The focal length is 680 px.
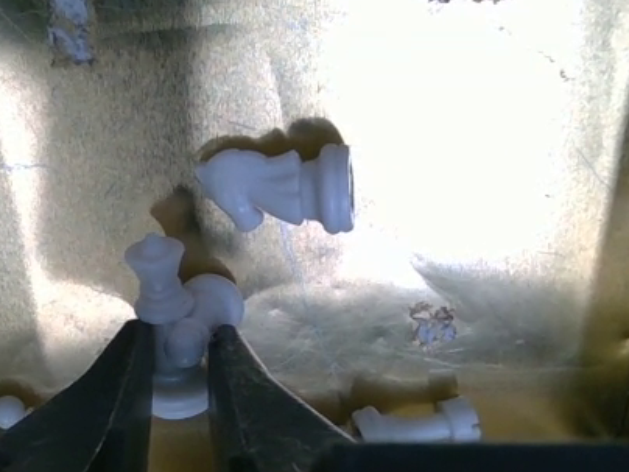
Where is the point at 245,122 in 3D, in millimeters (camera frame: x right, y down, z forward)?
(-14, -23, 138)

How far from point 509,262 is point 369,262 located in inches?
1.23

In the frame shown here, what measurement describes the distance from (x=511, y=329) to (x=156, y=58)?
0.103 m

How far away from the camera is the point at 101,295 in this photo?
0.151 metres

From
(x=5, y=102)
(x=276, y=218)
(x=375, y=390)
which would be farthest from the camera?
(x=375, y=390)

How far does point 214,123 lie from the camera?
0.449 ft

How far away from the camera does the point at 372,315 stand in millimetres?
163

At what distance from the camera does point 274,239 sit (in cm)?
15.1

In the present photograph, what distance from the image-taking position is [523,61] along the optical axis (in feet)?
0.461

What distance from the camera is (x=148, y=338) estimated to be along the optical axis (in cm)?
12.9

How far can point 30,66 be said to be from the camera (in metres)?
0.126

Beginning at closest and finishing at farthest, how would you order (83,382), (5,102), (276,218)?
(83,382), (5,102), (276,218)

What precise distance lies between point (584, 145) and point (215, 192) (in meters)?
0.076

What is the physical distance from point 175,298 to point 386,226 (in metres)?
0.049

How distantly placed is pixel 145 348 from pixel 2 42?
0.214 feet

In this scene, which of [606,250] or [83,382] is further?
[606,250]

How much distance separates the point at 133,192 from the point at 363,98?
2.02 inches

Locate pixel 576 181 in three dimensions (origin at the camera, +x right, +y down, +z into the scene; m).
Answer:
(0.054, -0.011, 0.154)

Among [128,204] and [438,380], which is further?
[438,380]

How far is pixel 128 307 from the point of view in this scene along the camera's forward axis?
0.154 m

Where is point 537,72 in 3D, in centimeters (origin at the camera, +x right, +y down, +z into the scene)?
(4.2, -3.2, 14.2)

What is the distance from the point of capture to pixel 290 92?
0.136 meters
